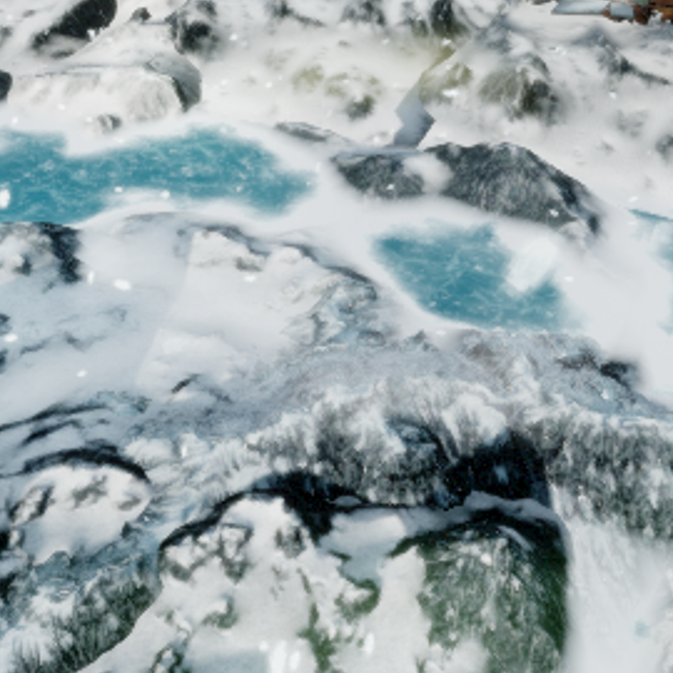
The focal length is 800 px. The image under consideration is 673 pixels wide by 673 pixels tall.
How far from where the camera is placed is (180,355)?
22.5 feet

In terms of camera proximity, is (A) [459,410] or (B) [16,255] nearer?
(A) [459,410]

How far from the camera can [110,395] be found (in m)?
6.37

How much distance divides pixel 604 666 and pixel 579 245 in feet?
14.4

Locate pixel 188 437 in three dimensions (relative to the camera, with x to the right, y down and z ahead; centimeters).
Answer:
(-100, 64, 575)

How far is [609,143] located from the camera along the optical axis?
949cm

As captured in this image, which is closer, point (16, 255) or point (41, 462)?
point (41, 462)

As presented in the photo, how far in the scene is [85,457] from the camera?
566cm

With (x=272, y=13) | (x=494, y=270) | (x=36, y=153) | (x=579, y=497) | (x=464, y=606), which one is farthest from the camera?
(x=272, y=13)

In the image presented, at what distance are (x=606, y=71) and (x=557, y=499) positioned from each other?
6.59 m

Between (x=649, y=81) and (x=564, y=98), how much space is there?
1.16 metres

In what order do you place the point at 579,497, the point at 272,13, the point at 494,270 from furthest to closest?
the point at 272,13, the point at 494,270, the point at 579,497

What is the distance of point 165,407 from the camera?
20.6 ft

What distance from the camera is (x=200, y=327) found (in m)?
7.16

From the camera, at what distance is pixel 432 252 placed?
856 centimetres

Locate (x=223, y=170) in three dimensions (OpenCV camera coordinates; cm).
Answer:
(-140, -212, 987)

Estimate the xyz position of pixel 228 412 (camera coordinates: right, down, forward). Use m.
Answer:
(-0.79, 0.51, 6.22)

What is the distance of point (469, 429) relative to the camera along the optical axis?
586cm

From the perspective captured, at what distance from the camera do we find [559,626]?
4.99 meters

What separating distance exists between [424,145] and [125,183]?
3729mm

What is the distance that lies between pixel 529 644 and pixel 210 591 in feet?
6.04

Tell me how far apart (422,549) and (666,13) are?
9782 mm
